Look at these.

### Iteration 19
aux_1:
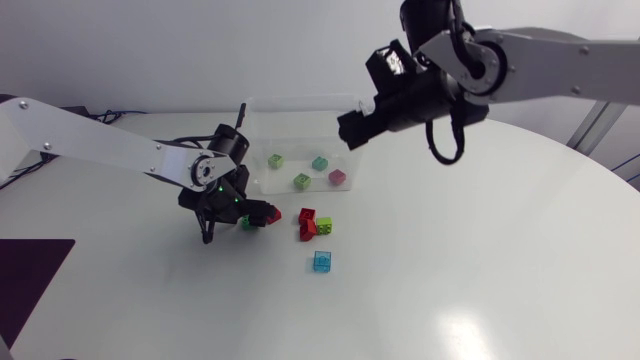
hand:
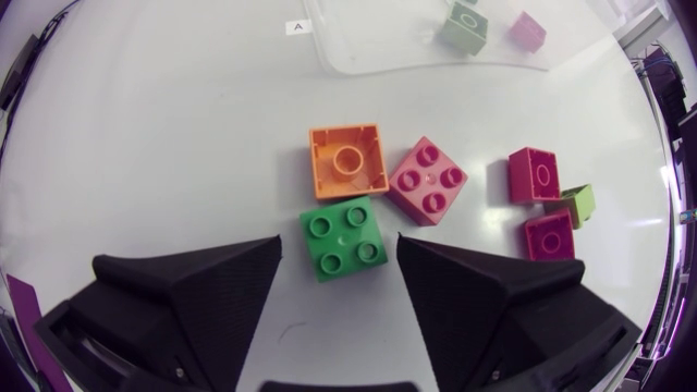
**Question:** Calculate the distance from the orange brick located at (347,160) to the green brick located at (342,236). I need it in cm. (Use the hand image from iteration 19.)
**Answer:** 3.4 cm

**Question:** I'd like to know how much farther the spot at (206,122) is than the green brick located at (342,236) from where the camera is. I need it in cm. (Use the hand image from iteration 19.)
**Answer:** 2.9 cm


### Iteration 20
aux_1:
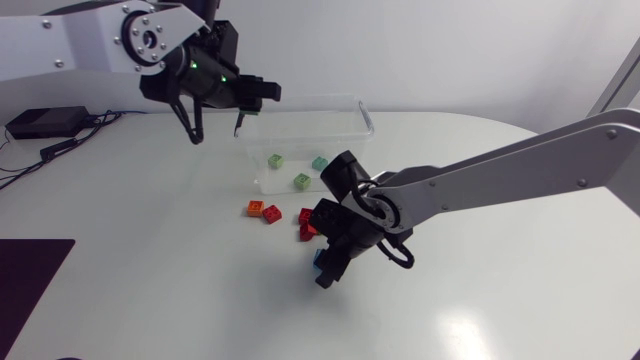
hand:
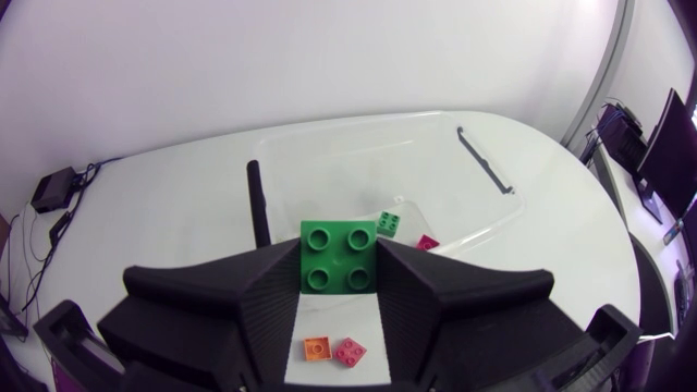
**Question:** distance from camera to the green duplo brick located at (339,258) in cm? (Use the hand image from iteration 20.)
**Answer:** 9.9 cm

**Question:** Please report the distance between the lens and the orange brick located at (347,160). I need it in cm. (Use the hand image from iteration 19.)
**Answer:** 11.2 cm

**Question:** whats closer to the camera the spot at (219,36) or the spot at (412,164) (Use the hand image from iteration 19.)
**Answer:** the spot at (412,164)

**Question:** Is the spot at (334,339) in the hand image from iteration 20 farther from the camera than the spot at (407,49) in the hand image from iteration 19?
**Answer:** yep

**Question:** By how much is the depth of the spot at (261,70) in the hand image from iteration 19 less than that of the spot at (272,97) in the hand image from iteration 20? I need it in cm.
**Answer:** 38.9 cm

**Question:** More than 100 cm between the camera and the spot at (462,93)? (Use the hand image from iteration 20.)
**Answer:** nope

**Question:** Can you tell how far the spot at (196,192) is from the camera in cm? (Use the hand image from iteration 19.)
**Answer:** 12.2 cm

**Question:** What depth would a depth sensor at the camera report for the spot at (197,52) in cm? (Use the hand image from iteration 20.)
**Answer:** 39.5 cm

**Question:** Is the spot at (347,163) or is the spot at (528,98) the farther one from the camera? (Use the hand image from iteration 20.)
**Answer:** the spot at (528,98)

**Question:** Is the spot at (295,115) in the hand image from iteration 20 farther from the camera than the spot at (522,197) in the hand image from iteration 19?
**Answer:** yep

